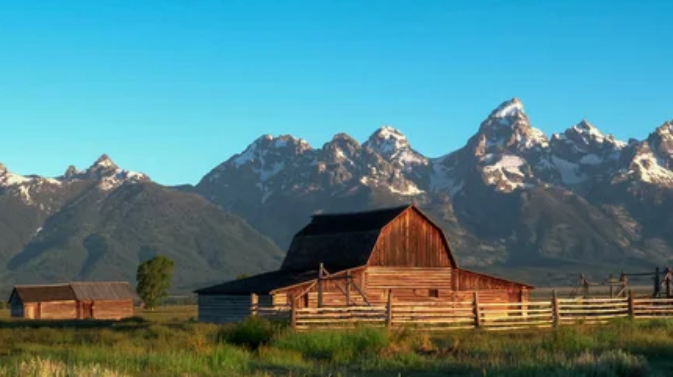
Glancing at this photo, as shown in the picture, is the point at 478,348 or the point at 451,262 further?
the point at 451,262

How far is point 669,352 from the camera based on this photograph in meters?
24.4

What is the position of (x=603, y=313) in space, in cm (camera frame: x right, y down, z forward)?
(1150, 540, 4127)

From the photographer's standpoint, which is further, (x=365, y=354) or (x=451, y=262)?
(x=451, y=262)

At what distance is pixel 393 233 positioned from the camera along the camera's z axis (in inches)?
2119

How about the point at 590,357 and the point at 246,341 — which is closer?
the point at 590,357

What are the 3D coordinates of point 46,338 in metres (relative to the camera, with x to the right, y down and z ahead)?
(-11.18, 5.79, 37.61)

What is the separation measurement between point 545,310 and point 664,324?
22.8 feet

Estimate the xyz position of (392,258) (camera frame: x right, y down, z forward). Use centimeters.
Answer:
(307, 390, 5322)

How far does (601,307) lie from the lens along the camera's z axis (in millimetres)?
41766

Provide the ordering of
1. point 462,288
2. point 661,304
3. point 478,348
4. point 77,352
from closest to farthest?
1. point 77,352
2. point 478,348
3. point 661,304
4. point 462,288

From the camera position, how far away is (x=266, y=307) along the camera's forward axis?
45.3m

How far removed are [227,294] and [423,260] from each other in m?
11.1

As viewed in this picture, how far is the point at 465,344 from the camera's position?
26.9 metres

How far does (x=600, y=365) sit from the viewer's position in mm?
16180

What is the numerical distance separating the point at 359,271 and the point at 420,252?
4.90 metres

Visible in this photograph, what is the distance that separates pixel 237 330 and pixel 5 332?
22038 mm

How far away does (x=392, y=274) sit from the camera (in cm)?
5286

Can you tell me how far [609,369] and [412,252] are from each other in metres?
38.2

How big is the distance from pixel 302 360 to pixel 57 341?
15.5 m

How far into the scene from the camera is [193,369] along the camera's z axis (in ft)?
61.0

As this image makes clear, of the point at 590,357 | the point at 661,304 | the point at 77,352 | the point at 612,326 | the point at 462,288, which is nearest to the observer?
the point at 590,357

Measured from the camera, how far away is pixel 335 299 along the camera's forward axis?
5013 cm
